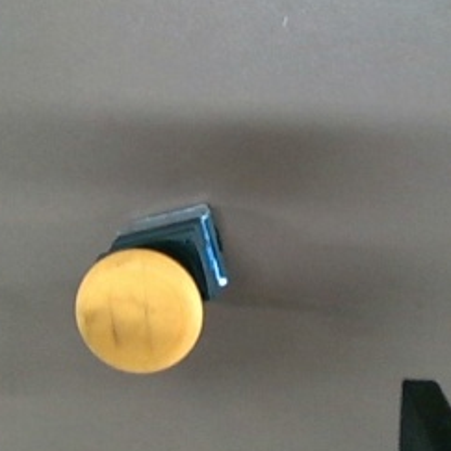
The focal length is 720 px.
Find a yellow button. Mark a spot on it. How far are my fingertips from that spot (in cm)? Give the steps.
Where the fingertips would meet: at (196, 398), depth ≈ 16.4 cm
Yellow button: at (138, 305), depth ≈ 21.7 cm
Forward = object depth − fingertip depth = 21.7 − 16.4 = 5.3 cm
Right of the fingertips ≈ -2.1 cm
Down from the fingertips ≈ -0.9 cm
Straight-line distance = √(forward² + right² + down²) = √(5.3² + (-2.1)² + (-0.9)²) = 5.8 cm
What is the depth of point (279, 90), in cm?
28.2
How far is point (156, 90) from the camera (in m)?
0.285
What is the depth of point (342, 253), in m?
0.288
